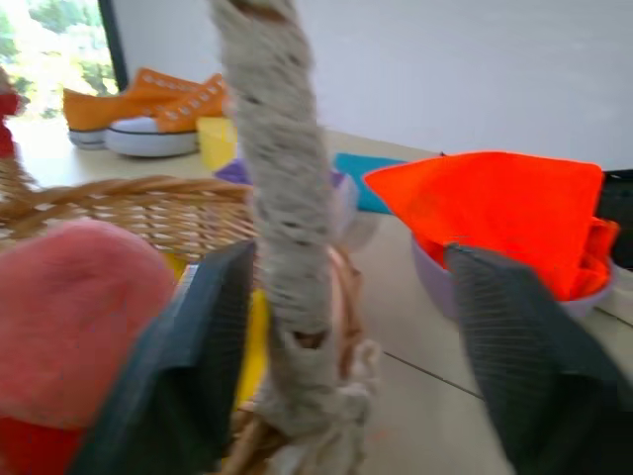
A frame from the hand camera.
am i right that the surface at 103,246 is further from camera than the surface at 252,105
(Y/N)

Y.

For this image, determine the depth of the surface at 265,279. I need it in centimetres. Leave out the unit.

7.4

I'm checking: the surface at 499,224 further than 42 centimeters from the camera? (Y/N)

N.

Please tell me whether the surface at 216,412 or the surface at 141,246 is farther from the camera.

surface at 141,246

